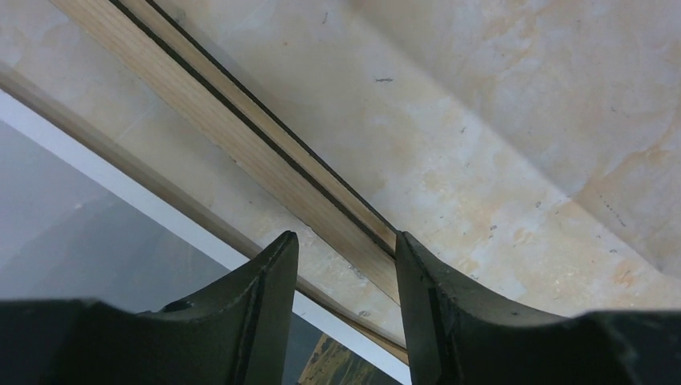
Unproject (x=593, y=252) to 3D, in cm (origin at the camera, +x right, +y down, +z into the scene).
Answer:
(11.9, 2.9, 16.6)

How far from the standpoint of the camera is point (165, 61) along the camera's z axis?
130 mm

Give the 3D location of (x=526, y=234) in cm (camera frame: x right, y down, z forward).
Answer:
(8.5, 2.0, 16.3)

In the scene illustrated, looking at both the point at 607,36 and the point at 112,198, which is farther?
the point at 112,198

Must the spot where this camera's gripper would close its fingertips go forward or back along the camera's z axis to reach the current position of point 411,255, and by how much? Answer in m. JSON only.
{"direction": "back", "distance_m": 0.036}

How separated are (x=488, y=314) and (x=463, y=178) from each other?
0.322 feet

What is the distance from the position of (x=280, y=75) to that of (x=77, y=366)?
0.413 feet

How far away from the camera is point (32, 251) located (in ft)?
0.548

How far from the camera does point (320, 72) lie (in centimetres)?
14.0

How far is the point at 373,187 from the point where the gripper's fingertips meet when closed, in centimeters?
2.6

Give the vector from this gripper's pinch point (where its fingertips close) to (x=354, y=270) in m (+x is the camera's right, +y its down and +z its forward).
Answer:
(0.004, 0.019, 0.022)

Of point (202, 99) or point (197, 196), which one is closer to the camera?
point (202, 99)

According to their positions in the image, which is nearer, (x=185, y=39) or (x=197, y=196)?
(x=185, y=39)

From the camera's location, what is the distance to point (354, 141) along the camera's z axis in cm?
14.9

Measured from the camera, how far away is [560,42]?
0.134m

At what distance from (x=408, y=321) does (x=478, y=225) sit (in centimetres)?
6.7

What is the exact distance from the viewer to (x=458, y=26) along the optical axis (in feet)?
0.437

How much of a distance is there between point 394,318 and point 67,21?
0.195 m

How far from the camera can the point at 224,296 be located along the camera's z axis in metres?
0.079

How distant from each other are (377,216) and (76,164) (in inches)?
5.36

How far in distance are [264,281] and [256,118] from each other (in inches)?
3.11

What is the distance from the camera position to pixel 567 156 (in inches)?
5.89

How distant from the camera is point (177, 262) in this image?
16.8 cm

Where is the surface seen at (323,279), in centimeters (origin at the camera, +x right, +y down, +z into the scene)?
(-1.1, 4.3, 17.4)

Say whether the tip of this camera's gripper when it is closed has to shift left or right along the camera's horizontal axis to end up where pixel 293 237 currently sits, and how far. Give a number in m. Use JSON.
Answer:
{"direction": "left", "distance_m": 0.021}
